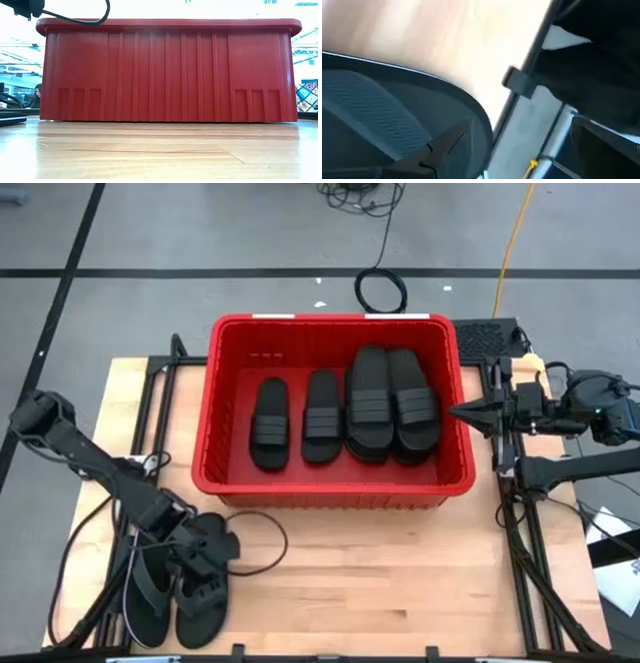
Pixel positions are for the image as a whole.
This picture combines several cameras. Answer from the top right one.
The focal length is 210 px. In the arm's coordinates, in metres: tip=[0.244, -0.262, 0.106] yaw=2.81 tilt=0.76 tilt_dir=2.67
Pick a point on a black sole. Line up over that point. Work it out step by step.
Black sole: at (353, 118)
Spot straight below the gripper: (440, 76)
Offset right in the image ≈ -0.065 m
Offset up in the image ≈ 0.005 m, after correcting for the viewing angle (in raw pixels, the point is below the landing spot)
Image right, in the arm's axes = (cos(yaw), sin(yaw)) = (cos(2.81), sin(2.81)) = (-0.946, 0.326)
Image up, in the arm's axes = (-sin(yaw), cos(yaw)) = (-0.326, -0.946)
Move = offset right × image right + offset up × image up = -0.065 × (-0.946, 0.326) + 0.005 × (-0.326, -0.946) = (0.060, -0.026) m
Goal = tip + move = (0.244, -0.262) + (0.060, -0.026) = (0.304, -0.288) m
Distance to move = √(0.060² + (-0.026)²) = 0.065 m
Lined up to begin with (within 0.02 m)? 0.065 ≥ 0.02, so no
